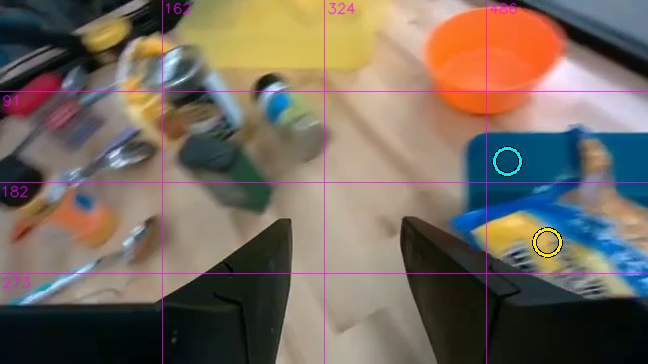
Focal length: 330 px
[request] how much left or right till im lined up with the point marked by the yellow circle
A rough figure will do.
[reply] Roughly 12 centimetres to the right.
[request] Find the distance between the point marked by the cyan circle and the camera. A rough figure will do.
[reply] Estimated at 24 centimetres.
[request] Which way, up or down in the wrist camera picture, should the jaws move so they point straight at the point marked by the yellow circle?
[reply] Looks like down.
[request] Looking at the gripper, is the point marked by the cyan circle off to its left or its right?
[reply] The answer is right.
